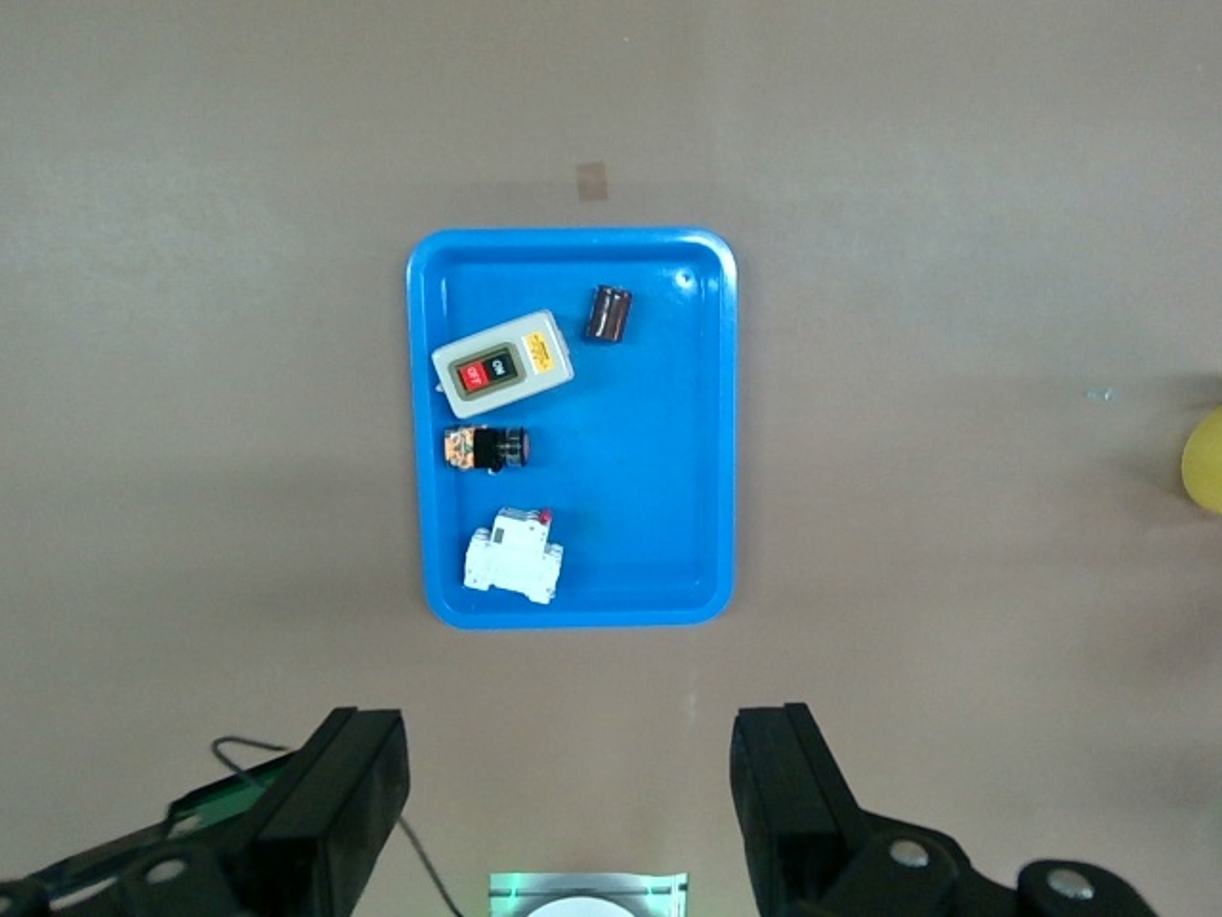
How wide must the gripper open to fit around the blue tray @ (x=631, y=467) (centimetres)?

around 26.2 cm

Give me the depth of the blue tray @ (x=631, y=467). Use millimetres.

around 646 mm

